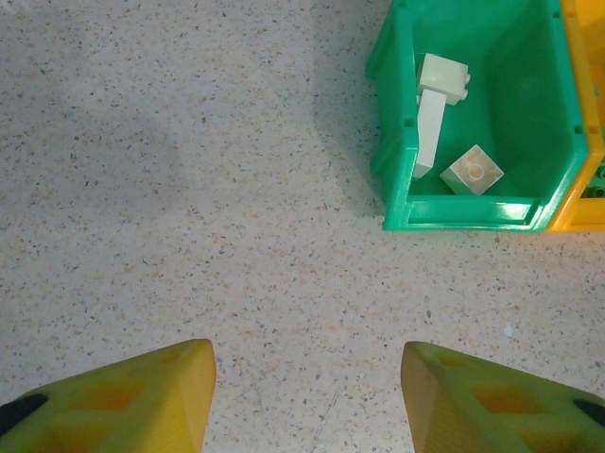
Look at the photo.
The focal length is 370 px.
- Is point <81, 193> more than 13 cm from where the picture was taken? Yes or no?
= Yes
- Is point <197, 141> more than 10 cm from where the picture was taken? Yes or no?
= Yes
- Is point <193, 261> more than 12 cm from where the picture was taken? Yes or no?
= Yes
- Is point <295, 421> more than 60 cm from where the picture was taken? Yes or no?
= No
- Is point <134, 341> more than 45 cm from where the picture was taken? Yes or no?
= No
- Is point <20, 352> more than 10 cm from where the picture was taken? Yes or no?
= Yes
